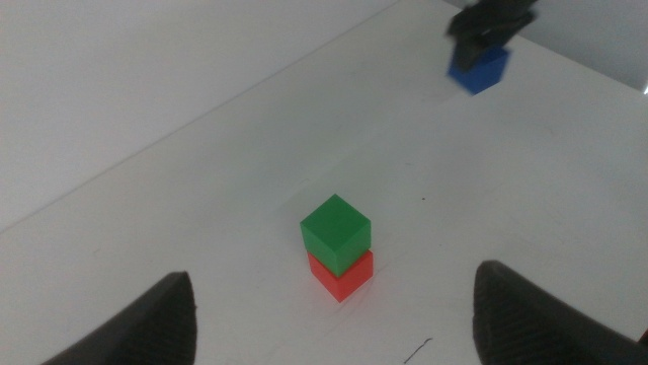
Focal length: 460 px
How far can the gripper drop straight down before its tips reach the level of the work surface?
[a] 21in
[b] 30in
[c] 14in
[c] 14in
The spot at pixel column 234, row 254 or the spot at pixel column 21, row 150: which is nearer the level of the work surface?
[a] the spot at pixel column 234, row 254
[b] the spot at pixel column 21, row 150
[a] the spot at pixel column 234, row 254
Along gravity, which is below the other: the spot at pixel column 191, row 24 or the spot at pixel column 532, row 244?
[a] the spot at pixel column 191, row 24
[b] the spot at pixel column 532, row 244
[b] the spot at pixel column 532, row 244
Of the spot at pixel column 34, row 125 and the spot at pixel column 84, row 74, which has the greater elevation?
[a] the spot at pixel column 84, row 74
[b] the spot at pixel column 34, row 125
[a] the spot at pixel column 84, row 74
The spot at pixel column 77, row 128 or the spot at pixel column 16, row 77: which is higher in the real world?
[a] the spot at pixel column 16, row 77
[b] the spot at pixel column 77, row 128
[a] the spot at pixel column 16, row 77
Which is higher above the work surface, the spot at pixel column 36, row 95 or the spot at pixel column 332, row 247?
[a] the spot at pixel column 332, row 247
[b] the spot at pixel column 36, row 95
[b] the spot at pixel column 36, row 95
